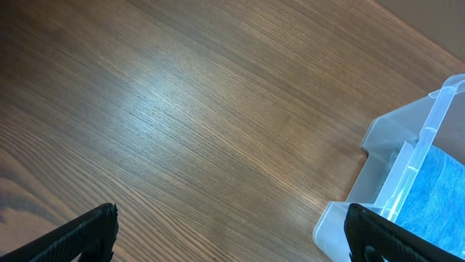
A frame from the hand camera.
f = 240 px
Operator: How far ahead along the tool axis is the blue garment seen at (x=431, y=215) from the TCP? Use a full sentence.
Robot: Projected onto the approach axis, the distance from the fingertips to the blue garment seen at (x=431, y=215) comes to 15.9 cm.
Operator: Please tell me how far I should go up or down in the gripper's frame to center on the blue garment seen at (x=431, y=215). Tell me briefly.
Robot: The gripper should go 16.3 cm down.
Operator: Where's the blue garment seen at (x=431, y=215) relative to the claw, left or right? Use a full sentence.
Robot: Compared with the jaws, the blue garment seen at (x=431, y=215) is off to the right.
